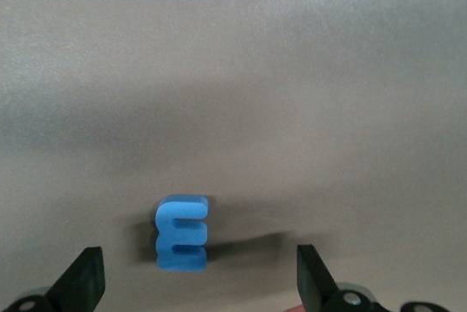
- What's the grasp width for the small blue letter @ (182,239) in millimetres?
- Roughly 22mm.
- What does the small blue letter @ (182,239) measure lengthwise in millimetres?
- Roughly 37mm.
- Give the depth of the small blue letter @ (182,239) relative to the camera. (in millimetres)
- Roughly 155mm.
